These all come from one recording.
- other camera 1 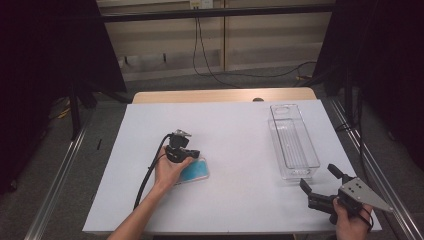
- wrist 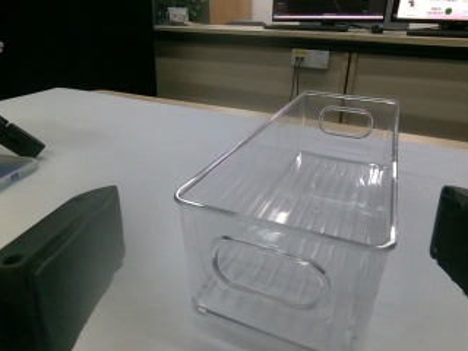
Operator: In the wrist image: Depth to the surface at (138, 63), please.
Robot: That's 144.0 cm.
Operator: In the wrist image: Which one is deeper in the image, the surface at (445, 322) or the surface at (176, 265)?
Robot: Probably the surface at (176, 265).
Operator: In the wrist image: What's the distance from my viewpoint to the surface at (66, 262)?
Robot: Close to 6.3 cm.
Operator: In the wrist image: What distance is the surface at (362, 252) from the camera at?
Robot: Depth: 12.0 cm.
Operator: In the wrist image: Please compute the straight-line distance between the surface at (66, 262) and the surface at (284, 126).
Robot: 25.8 cm
